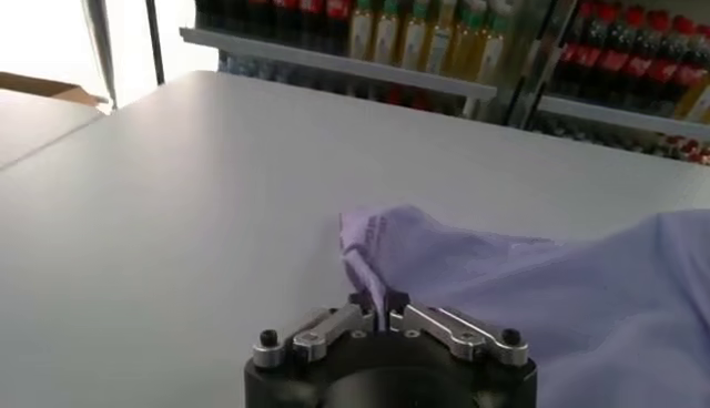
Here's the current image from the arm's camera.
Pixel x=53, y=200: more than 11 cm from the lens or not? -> yes
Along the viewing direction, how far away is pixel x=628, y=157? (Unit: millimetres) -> 540 mm
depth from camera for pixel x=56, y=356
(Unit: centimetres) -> 18.3 cm
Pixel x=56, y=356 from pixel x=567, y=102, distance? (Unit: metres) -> 1.188 m
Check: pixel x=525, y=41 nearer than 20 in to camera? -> no
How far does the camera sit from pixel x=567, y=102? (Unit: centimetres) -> 102.4 cm
